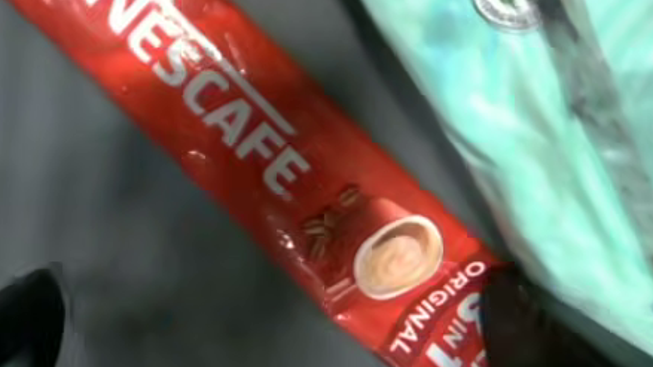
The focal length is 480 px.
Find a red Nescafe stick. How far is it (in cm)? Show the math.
Position in the image: (232, 140)
Edges: (180, 164), (284, 53)
Size in pixels = sqrt((284 - 180)^2 + (164 - 53)^2) = 152 px
Physical size: about 3.0 cm
Depth = focal length * physical size / size in pixels = 480 * 3.0 / 152 = 9.5 cm
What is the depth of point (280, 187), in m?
0.09
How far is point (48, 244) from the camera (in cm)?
10.3
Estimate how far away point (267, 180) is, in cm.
9.4
